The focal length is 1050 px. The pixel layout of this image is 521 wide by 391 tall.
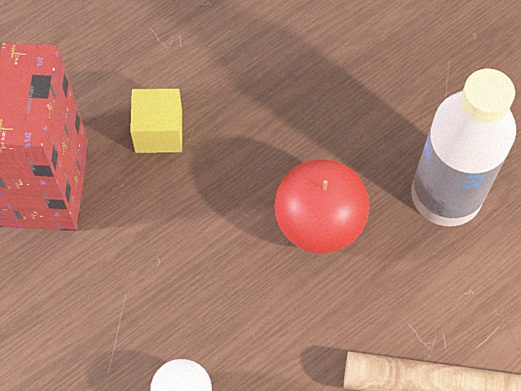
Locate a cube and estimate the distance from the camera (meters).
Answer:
(156, 120), 0.752 meters

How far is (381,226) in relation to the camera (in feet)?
2.486

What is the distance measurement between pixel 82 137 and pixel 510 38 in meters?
0.339

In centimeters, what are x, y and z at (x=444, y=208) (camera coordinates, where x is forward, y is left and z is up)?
(73.2, -12.7, -0.9)

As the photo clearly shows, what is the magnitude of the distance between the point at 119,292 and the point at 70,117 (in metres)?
0.127

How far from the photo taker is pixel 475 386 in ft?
2.248

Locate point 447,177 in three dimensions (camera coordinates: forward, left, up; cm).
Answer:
(69.2, -12.3, 1.2)

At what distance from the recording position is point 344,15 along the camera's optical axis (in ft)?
2.725

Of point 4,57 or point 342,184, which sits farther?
point 342,184

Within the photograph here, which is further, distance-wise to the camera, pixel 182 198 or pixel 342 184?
pixel 182 198

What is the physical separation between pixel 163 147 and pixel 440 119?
21.4 cm

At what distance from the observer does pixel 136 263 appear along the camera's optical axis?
745mm

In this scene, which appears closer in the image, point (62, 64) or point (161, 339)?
point (62, 64)

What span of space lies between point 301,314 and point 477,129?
0.183 metres

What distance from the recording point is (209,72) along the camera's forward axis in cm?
80.9

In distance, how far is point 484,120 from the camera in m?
0.635

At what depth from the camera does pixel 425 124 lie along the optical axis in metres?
0.792

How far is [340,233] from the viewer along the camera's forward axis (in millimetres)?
707
